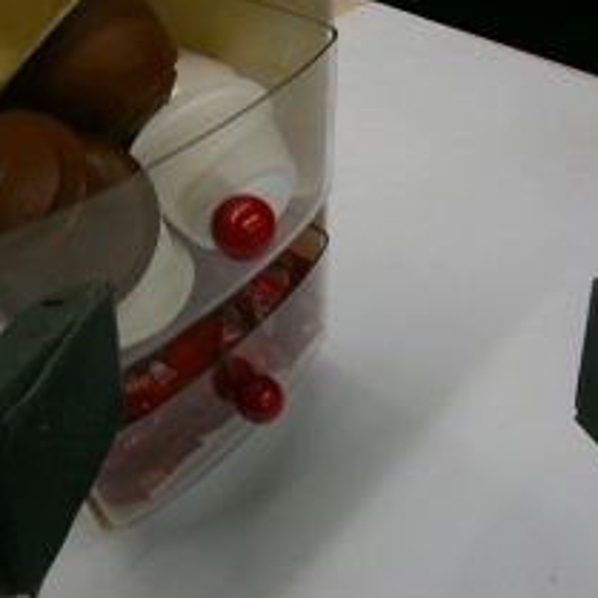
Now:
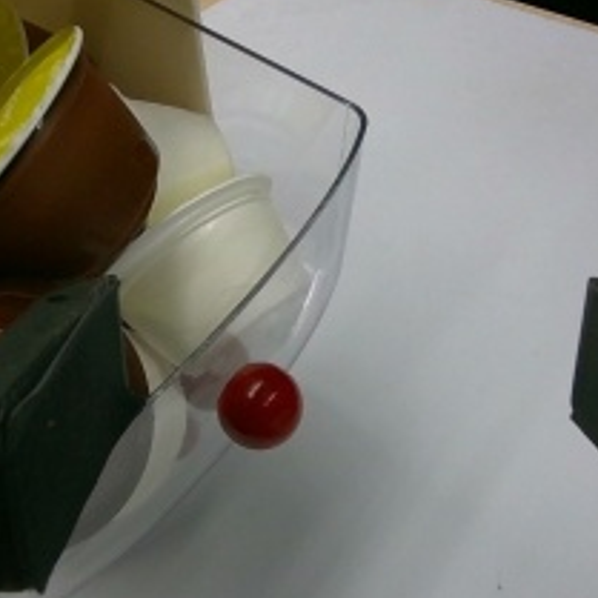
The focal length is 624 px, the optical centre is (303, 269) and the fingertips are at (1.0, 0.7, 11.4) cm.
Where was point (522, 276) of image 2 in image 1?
[566, 300]
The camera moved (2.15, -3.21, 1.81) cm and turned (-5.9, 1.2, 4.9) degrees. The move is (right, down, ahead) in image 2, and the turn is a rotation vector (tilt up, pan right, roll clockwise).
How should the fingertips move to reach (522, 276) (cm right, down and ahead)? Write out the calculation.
Same point in image 1: (566, 300)
Lens distortion: small
Corrected for the turn = (566, 300) rotated by (5.9, -1.2, -4.9) degrees = (550, 214)
Shift in y = 214 - 276 = -62 px
Pixels from centre = 214 - 269 = -55 px
Depth = (focal length × move down - pixels from centre × move ahead) / shift = (624 × (-3.21) - (-55) × 1.81) / (-62) = (-2003.04 - (-99.55)) / (-62) = -1903.49 / (-62) = 30.7 cm
Right of the camera = (x - centre x) × depth / focal length = (522 - 303) × 30.7 / 624 = 10.8 cm
Down from the camera = (y - centre y) × depth / focal length = (276 - 269) × 30.7 / 624 = 0.3 cm
Offset = (right, down, depth) - fingertips = (10.8, 0.3, 30.7) - (1.0, 0.7, 11.4) = (9.8, -0.4, 19.3) cm
Between the fingers? no
